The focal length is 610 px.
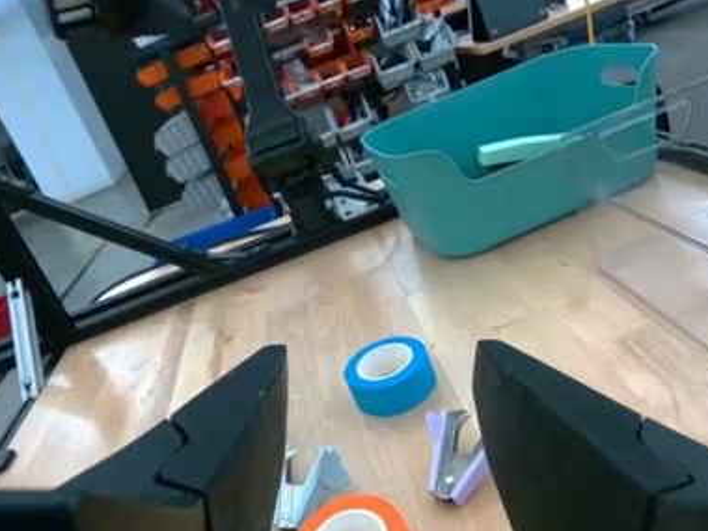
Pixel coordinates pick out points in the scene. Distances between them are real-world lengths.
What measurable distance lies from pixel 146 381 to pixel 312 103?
6.619ft

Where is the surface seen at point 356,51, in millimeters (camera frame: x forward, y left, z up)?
(2397, -8, 850)

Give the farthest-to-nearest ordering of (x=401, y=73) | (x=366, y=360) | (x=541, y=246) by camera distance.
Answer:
1. (x=401, y=73)
2. (x=541, y=246)
3. (x=366, y=360)

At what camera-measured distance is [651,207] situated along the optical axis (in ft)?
1.832

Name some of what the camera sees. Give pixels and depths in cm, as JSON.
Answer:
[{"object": "rolls", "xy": [388, 373], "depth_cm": 45.8}]

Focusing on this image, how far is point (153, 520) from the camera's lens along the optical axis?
0.146 feet

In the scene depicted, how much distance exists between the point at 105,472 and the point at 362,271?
0.596 metres

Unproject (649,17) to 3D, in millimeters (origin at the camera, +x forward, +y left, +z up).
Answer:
(4365, -2088, 1758)

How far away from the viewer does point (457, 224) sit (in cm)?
57.3

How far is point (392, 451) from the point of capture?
392 millimetres

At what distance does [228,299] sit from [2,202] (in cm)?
28.8

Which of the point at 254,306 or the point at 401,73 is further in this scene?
the point at 401,73

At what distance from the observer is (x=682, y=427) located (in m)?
0.332

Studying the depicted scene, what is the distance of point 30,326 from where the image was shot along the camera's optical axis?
0.703 m

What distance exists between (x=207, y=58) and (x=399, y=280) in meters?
2.320

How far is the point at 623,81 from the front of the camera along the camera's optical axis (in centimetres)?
62.9

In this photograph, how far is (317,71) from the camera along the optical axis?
8.124ft

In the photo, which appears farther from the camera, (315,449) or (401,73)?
(401,73)
